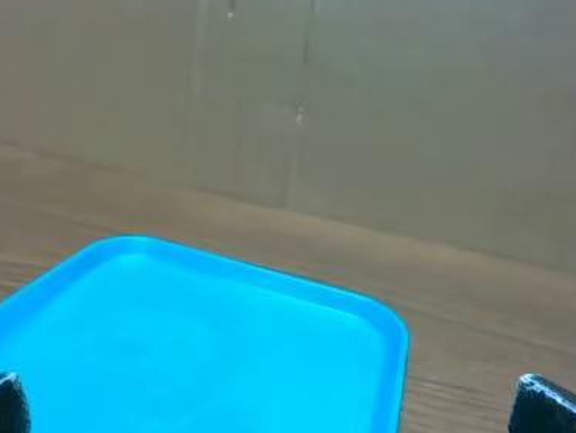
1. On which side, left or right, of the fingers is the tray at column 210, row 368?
Left, as far as I can tell.
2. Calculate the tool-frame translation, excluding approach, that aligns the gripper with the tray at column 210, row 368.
You'd move 42 mm to the left and 181 mm down.
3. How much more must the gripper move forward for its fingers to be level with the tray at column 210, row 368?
Approximately 215 mm.
